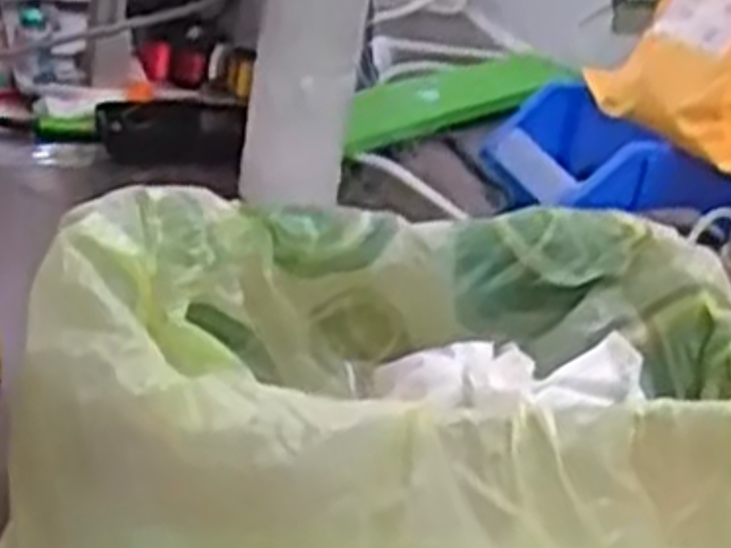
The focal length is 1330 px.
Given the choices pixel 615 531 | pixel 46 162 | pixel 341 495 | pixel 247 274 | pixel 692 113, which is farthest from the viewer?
pixel 46 162

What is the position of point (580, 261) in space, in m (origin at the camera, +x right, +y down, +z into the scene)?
(0.086, -0.005, 0.557)

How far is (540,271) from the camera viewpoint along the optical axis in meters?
0.553

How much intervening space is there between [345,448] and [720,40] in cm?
45.3

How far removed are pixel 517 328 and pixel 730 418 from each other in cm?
11.6

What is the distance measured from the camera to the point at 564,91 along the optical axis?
853 mm

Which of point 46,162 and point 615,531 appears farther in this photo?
point 46,162

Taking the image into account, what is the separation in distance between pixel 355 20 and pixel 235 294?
0.300 m

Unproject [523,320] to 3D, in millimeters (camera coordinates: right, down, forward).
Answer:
(63, 19, 561)

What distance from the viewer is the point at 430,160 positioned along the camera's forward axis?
918 millimetres

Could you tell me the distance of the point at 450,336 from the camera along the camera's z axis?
21.78 inches

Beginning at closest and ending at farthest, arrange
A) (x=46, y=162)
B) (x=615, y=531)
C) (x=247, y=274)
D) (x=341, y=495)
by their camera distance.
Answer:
(x=341, y=495) < (x=615, y=531) < (x=247, y=274) < (x=46, y=162)

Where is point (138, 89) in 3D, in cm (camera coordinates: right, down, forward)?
(-15.7, -12.8, 91.4)

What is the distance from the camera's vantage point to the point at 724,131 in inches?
29.42

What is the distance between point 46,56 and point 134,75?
65 millimetres

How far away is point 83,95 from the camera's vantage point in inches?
35.03

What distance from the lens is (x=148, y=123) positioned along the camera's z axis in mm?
861

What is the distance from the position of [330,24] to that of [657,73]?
19.8 cm

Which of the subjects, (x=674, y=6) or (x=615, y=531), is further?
(x=674, y=6)

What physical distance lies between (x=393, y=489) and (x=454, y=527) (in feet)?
0.074

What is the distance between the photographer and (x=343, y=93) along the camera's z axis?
803 millimetres

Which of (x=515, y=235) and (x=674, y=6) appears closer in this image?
(x=515, y=235)

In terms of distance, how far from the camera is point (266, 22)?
0.736 m
